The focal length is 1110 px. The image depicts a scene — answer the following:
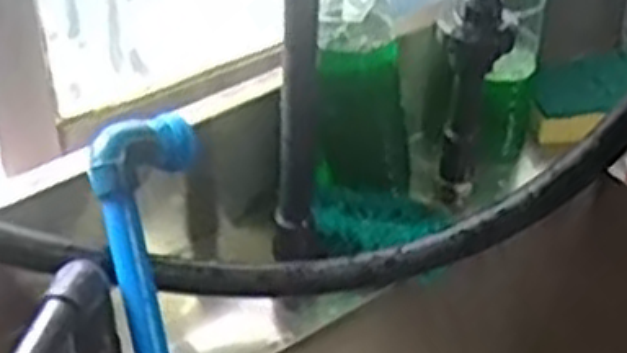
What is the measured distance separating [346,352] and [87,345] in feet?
1.526

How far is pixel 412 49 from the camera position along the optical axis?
82.2cm

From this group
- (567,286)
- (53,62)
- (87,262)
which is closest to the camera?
(87,262)

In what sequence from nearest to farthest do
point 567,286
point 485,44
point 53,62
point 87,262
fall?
point 87,262
point 485,44
point 53,62
point 567,286

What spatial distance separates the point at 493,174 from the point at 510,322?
0.163m

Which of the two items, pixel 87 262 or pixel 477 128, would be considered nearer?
pixel 87 262

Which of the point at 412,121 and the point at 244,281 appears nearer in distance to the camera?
the point at 244,281

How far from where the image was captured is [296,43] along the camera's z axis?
0.632m

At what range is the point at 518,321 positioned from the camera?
0.945 meters

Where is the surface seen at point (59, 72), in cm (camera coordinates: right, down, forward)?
(-18.3, -7.5, 80.8)

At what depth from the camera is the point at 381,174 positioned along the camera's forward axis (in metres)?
0.772

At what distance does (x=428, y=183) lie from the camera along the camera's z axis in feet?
2.691

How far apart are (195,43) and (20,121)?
0.147 m

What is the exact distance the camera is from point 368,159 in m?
0.763

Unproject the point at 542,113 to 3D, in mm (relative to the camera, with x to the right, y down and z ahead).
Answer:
(176, -48, 852)

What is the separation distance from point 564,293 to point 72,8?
440 mm

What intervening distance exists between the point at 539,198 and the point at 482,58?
0.399 feet

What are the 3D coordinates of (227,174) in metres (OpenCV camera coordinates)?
(-0.059, -0.002, 0.763)

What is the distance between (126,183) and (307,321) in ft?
0.540

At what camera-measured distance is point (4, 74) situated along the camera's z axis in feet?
2.494

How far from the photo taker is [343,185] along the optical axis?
763mm

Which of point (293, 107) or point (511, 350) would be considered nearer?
point (293, 107)

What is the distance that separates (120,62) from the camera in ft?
2.730
